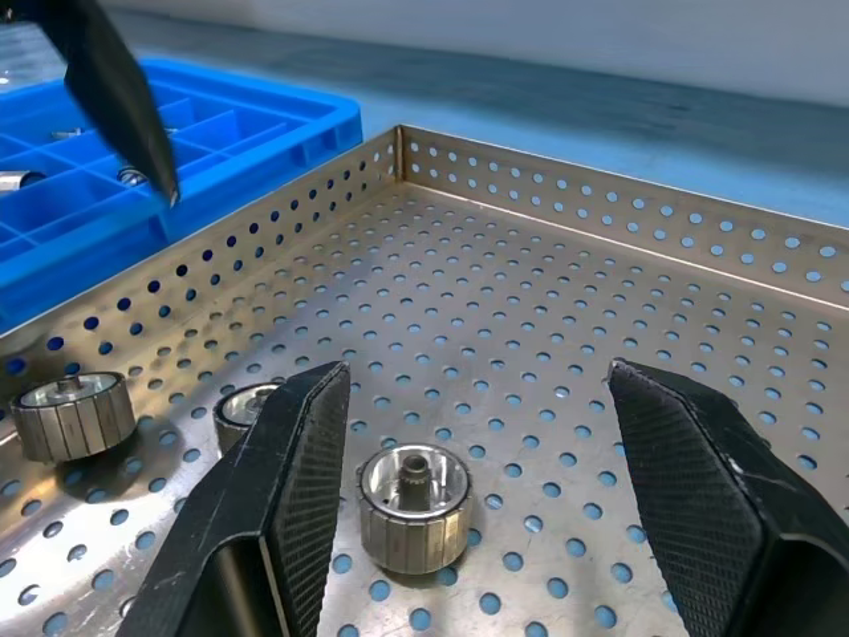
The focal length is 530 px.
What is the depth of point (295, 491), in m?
0.067
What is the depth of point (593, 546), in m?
0.163
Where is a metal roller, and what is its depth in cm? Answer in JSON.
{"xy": [414, 487], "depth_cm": 15.3}
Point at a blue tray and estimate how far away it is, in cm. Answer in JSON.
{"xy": [96, 238], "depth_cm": 21.4}
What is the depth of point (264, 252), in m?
0.286
